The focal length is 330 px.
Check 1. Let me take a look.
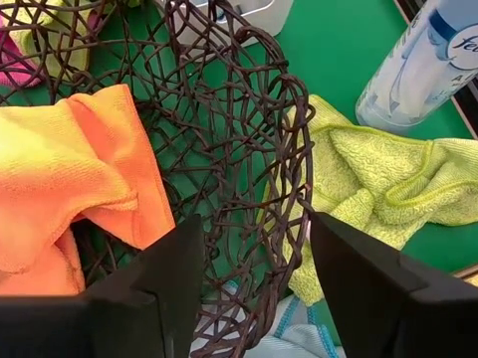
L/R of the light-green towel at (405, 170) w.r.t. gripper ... right
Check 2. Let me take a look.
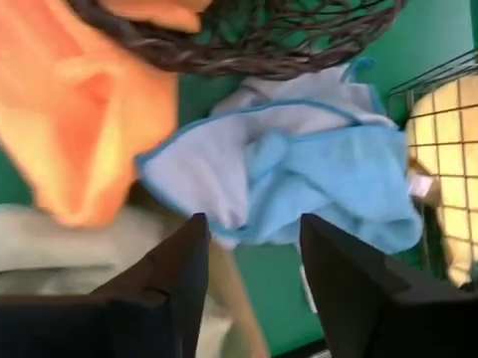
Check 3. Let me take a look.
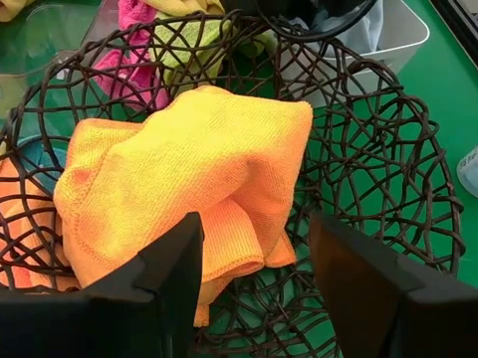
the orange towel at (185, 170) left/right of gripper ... left
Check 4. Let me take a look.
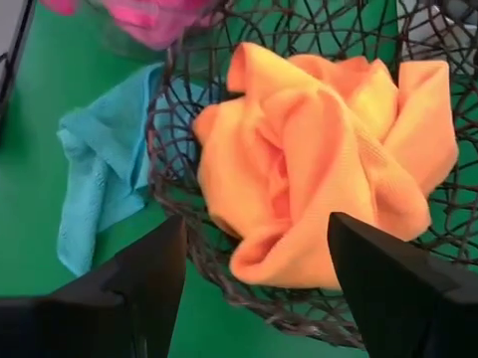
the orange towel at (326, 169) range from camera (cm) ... 19.6
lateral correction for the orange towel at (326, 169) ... right
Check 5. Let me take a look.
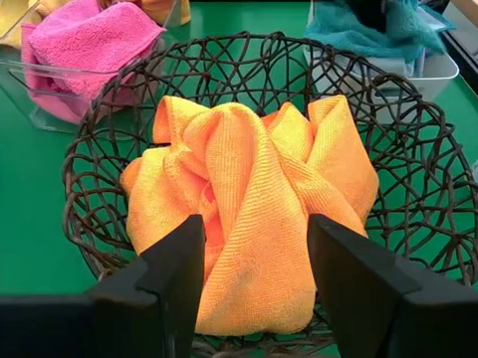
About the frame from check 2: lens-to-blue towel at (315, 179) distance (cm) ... 28.2
